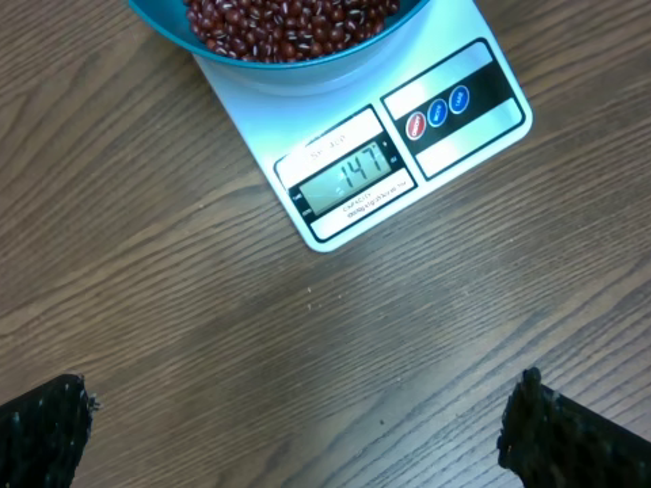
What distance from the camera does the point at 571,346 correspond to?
27.9cm

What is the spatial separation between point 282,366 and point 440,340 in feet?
0.33

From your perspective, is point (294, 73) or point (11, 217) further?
point (11, 217)

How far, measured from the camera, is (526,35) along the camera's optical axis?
27.4 centimetres

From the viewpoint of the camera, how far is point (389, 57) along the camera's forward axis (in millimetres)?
251

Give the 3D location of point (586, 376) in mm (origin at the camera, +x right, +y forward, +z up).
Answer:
(162, 280, -82)

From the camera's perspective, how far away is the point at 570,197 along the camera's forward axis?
0.28 m

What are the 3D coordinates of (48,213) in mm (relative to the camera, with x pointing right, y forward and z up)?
(-184, 282, 20)

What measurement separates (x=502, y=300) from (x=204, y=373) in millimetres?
196

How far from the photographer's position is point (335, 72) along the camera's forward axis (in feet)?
0.80

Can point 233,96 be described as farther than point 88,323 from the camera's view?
No

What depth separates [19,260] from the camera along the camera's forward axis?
0.928ft

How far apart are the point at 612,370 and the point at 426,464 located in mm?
129

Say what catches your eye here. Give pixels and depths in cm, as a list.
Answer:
- flat white scale (464, 122): 25.9 cm

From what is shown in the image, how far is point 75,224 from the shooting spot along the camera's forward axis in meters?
0.28

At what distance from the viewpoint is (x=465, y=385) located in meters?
0.28

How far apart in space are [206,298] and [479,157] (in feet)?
0.62
